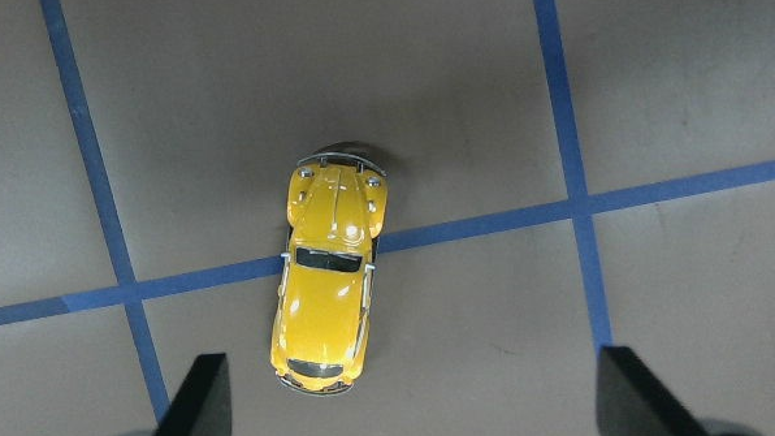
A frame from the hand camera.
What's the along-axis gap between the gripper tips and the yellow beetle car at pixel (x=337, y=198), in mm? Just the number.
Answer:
126
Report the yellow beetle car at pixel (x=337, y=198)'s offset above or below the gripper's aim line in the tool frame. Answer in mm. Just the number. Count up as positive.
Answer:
21
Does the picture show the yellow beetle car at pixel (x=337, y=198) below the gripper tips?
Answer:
no
